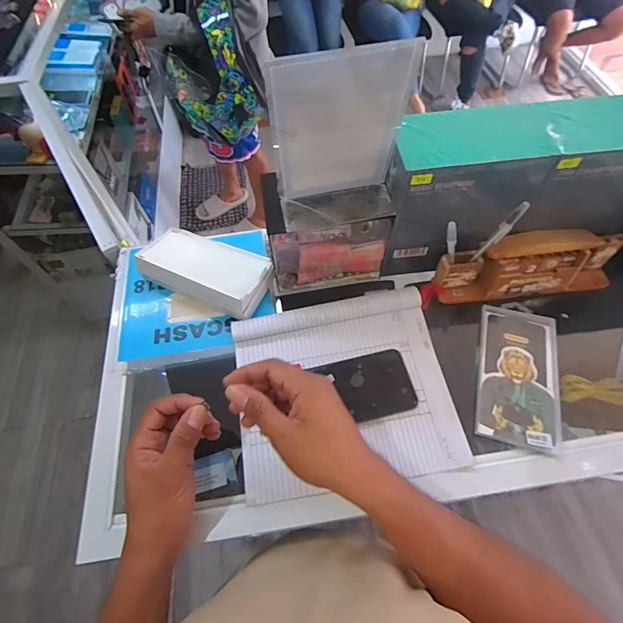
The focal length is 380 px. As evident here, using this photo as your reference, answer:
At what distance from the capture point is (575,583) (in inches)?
48.01

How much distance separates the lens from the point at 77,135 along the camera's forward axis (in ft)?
3.382

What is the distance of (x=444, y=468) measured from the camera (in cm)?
42.8

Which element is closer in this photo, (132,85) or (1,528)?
(1,528)

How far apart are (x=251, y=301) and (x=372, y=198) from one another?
0.675 ft

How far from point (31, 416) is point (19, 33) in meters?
1.251

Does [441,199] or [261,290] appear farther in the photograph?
[261,290]

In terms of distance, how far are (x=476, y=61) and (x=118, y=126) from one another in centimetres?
196.5

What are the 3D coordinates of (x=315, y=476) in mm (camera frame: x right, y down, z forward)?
(3, 128, 307)

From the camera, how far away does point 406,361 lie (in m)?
0.480

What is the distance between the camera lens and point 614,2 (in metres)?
1.920

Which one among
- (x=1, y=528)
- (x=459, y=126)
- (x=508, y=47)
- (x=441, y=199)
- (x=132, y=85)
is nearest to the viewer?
(x=459, y=126)

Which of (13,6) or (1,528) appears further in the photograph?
(1,528)

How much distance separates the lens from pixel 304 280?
0.524 meters

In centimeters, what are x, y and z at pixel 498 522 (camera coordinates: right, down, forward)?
(60.1, 67.4, 128.9)

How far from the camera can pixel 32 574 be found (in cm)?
116.8

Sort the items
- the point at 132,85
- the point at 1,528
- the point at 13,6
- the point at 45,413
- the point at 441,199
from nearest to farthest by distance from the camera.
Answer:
the point at 441,199, the point at 13,6, the point at 1,528, the point at 45,413, the point at 132,85

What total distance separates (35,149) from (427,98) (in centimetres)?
232.7

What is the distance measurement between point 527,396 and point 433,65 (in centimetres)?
243.7

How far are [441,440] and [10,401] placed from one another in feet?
5.304

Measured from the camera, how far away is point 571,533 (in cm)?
126.4

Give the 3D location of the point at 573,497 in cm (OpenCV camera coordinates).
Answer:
(89.3, 63.0, 136.5)

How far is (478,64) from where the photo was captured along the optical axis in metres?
2.091
